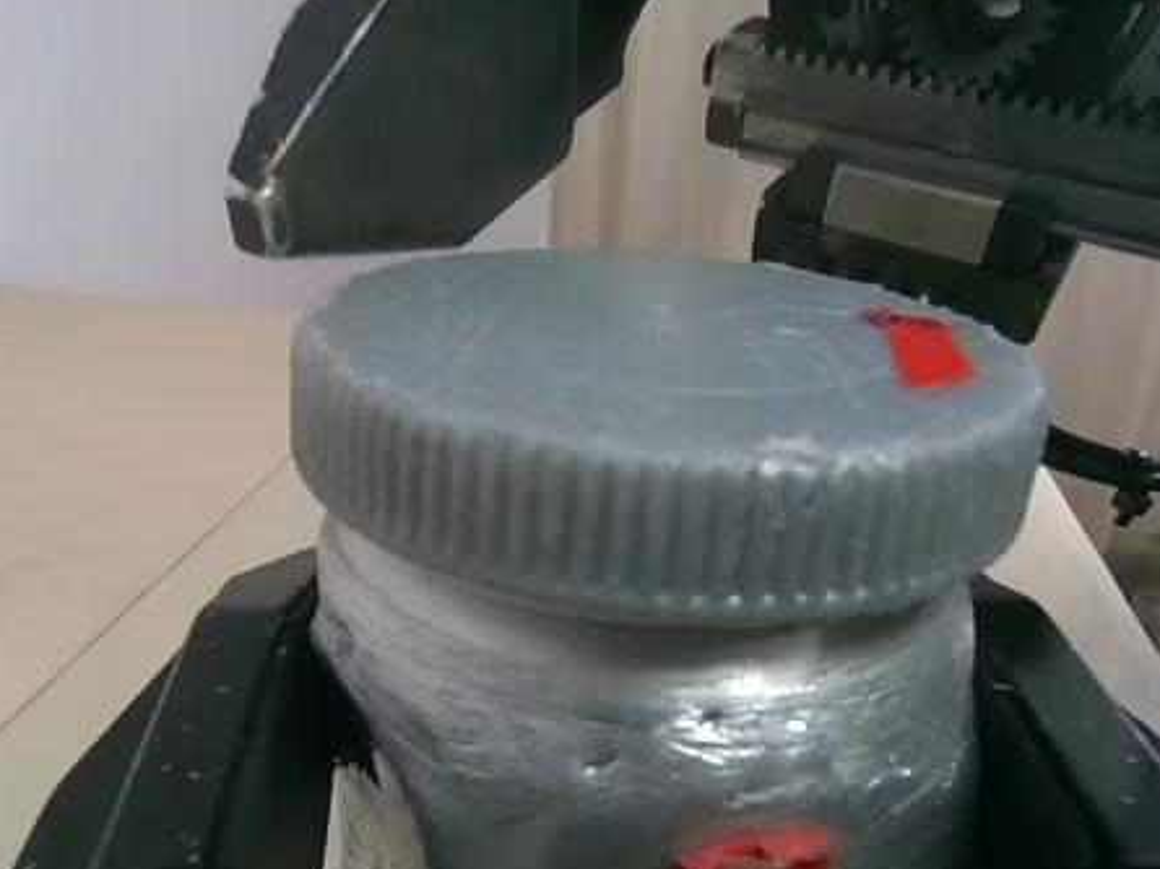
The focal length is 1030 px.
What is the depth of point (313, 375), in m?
0.066
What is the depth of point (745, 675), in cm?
5.9
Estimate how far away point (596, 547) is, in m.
0.056
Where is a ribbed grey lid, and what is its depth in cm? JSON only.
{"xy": [617, 435], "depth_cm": 5.6}
